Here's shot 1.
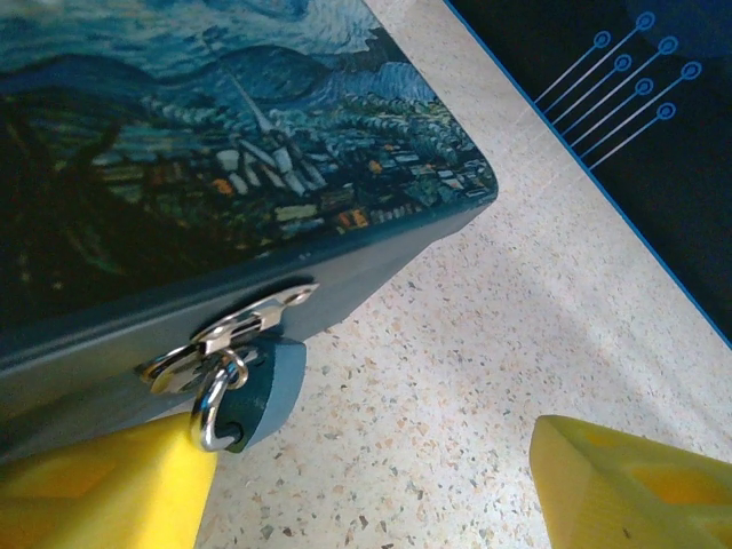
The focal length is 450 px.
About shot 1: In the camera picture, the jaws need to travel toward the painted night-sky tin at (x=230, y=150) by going up.
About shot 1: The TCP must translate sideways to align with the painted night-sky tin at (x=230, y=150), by 2.2 centimetres left.
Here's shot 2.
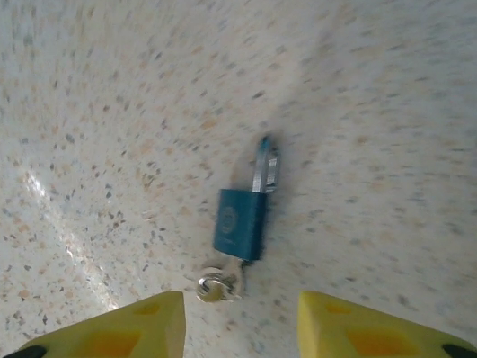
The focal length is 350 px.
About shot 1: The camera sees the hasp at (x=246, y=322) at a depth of 7.1 centimetres.
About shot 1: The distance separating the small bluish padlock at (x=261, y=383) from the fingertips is 2.6 centimetres.
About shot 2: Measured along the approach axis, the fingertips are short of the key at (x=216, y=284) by 4.2 centimetres.
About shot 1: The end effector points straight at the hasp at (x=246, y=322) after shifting 2.0 centimetres left and 3.4 centimetres up.
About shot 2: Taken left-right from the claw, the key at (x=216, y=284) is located 0.9 centimetres left.
